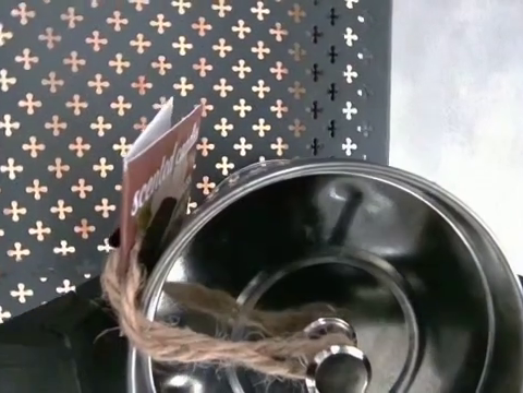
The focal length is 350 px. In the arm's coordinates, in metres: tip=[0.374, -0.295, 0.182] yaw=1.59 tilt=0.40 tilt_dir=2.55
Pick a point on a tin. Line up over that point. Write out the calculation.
Tin: at (342, 285)
Spot straight below the gripper: (306, 256)
Error right in the image ≈ 0.004 m
Error up in the image ≈ -0.003 m
Image right, in the arm's axes = (cos(yaw), sin(yaw)) = (cos(1.59), sin(1.59)) = (-0.019, 1.000)
Image up, in the arm's axes = (-sin(yaw), cos(yaw)) = (-1.000, -0.019)
Move = error right × image right + error up × image up = 0.004 × (-0.019, 1.000) + (-0.003) × (-1.000, -0.019) = (0.003, 0.004) m
Goal = tip + move = (0.374, -0.295) + (0.003, 0.004) = (0.377, -0.291) m
Distance to move = √(0.003² + 0.004²) = 0.005 m
Lined up to begin with (within 0.02 m)? 0.005 < 0.02, so yes
